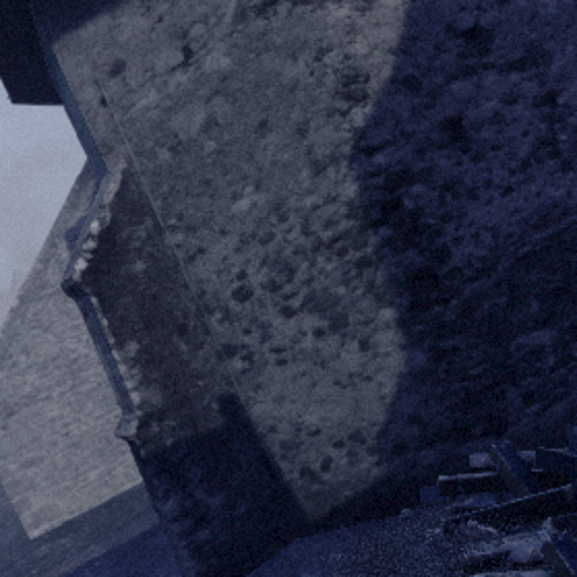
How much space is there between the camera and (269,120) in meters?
7.32

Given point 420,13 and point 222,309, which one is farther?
point 222,309

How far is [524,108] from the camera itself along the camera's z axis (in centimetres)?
732

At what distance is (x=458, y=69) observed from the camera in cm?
713

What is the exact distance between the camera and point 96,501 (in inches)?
574

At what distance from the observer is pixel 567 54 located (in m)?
7.50

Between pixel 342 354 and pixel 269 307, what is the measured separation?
1021 millimetres

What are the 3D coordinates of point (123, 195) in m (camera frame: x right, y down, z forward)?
(-1.89, -1.09, 8.09)

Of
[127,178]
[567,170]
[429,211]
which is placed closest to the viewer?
[429,211]

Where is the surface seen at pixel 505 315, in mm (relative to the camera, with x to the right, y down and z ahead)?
(2435, 299, 7119)

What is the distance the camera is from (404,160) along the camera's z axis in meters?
6.91

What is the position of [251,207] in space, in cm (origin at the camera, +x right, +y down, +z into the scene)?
(-38, -91, 764)

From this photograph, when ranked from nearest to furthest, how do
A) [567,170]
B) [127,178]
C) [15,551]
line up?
[567,170] → [127,178] → [15,551]

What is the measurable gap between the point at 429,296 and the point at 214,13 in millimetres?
3811

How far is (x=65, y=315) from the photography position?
48.1 feet

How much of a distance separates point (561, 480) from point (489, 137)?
375cm

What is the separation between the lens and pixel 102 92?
8082 millimetres

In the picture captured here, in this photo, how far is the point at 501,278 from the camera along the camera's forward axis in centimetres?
713

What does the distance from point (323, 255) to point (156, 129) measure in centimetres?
245

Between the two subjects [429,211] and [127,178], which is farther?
[127,178]

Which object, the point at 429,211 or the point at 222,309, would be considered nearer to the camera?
the point at 429,211

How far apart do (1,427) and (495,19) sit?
12126mm

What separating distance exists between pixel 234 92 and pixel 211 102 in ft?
1.00
